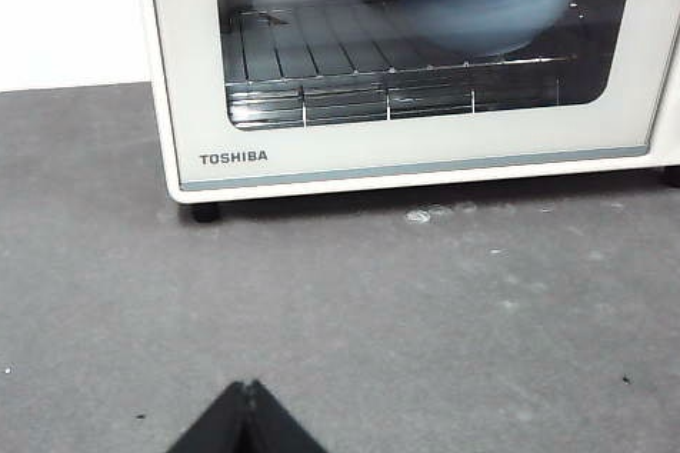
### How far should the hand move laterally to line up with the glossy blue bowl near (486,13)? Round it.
right by 13 cm

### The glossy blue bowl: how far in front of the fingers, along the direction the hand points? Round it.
27 cm

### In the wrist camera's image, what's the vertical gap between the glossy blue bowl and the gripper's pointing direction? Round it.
up by 8 cm

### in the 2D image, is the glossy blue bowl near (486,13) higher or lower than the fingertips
higher

